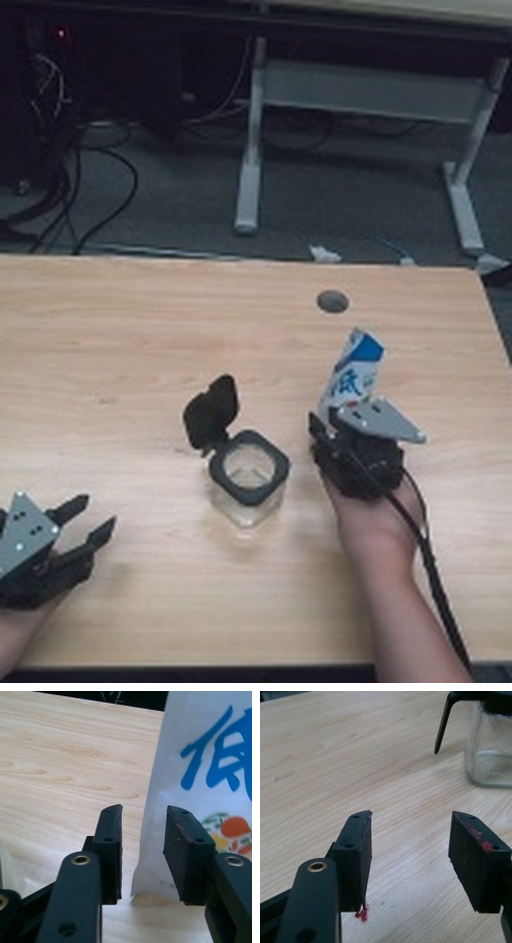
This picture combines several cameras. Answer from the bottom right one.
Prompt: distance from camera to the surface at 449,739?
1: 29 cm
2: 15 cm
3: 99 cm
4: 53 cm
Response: 1

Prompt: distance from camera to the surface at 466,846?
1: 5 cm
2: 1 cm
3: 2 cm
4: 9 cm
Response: 4

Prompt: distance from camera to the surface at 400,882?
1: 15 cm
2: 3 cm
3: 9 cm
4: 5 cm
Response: 1

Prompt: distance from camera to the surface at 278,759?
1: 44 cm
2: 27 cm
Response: 2

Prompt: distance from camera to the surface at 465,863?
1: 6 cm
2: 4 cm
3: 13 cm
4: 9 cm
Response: 4

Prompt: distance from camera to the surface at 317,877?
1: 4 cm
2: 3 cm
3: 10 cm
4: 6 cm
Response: 4

